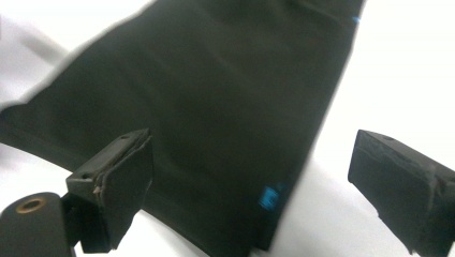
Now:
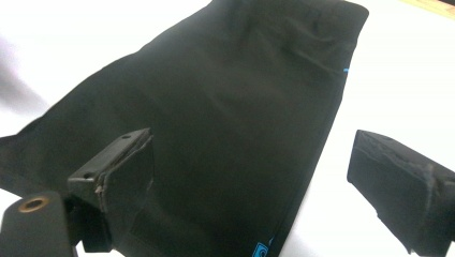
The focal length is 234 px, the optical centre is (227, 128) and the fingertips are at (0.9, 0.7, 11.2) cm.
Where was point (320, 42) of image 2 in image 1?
out of view
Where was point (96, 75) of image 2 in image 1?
[101, 40]
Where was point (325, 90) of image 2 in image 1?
[334, 40]
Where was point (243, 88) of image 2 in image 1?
[247, 44]
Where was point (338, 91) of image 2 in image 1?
[348, 41]
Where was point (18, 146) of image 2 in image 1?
[31, 111]
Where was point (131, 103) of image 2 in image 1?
[136, 64]
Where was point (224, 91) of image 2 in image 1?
[228, 48]
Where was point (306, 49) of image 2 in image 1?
[313, 0]
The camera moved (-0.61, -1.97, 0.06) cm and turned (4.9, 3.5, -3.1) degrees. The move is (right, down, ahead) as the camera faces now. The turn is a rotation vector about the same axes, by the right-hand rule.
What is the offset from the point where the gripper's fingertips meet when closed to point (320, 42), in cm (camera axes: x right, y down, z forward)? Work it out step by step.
Match in image 1: out of view, so can't triangulate
Estimated depth ≈ 25.0 cm
Right of the camera ≈ 10.1 cm
Down from the camera ≈ -9.2 cm
Offset = (right, down, depth) - fingertips = (10.1, -9.2, 25.0) - (0.9, 0.7, 11.2) = (9.2, -9.9, 13.8) cm
Between the fingers? no
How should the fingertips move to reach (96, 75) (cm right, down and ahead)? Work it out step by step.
Match in image 1: (101, 40)
Lens distortion: small
Corrected for the turn = (101, 40) rotated by (-4.9, -3.5, 3.1) degrees = (91, 53)
Parallax in y = 53 - 75 = -22 px
Pixels from centre = 53 - 128 = -75 px
Depth = (focal length × move down - pixels from centre × move ahead) / parallax = (234 × (-1.97) - (-75) × 0.06) / (-22) = (-460.98 - (-4.5)) / (-22) = -456.48 / (-22) = 20.7 cm
Right of the camera = (x - centre x) × depth / focal length = (96 - 227) × 20.7 / 234 = -11.6 cm
Down from the camera = (y - centre y) × depth / focal length = (75 - 128) × 20.7 / 234 = -4.7 cm
Offset = (right, down, depth) - fingertips = (-11.6, -4.7, 20.7) - (0.9, 0.7, 11.2) = (-12.5, -5.4, 9.5) cm
Between the fingers? no
